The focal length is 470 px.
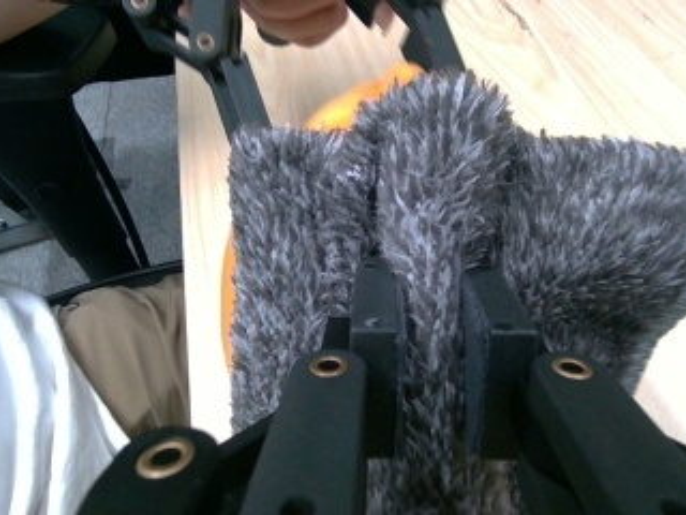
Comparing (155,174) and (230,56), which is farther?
(155,174)

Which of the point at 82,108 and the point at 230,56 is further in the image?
the point at 82,108

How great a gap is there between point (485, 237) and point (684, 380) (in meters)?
0.162

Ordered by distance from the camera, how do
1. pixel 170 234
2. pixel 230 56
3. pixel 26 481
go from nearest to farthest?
pixel 230 56, pixel 26 481, pixel 170 234

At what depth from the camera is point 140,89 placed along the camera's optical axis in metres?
1.588

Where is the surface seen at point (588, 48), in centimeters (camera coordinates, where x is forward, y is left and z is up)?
(31.0, -17.1, 14.6)

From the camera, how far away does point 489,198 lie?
8.5cm

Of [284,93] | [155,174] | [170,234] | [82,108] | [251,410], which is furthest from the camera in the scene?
[82,108]

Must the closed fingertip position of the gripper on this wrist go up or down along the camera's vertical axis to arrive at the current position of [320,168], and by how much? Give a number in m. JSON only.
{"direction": "up", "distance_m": 0.024}

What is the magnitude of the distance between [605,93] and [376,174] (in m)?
0.268

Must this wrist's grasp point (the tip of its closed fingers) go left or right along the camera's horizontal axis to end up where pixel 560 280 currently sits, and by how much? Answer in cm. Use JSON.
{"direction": "right", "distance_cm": 2.5}

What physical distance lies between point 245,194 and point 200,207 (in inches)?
8.15

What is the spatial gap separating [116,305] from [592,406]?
0.353 m

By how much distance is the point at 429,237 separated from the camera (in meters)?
0.083

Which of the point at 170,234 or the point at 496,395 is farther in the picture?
the point at 170,234

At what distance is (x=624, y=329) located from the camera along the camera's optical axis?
0.092m

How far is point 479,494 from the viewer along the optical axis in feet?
0.279

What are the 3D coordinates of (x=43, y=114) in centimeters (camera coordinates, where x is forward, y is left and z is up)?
(36.5, 22.3, 10.7)

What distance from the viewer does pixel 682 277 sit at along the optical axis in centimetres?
8.4

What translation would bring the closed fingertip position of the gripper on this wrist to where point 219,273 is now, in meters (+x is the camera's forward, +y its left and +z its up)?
(0.147, 0.083, -0.002)

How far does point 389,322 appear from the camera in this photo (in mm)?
73

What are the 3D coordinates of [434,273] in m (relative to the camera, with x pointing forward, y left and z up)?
(0.083, -0.017, -0.003)

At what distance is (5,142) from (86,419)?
9.21 inches

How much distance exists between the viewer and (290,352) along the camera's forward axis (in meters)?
0.097

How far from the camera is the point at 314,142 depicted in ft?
0.301

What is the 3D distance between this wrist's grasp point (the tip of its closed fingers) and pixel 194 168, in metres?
0.237

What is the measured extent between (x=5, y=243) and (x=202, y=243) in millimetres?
1263
